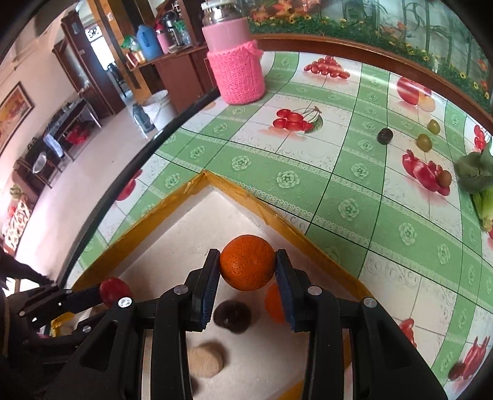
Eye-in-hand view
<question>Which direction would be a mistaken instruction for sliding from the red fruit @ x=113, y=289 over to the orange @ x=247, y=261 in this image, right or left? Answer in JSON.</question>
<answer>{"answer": "left"}</answer>
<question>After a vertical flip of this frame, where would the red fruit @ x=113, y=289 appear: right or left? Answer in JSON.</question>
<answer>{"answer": "left"}</answer>
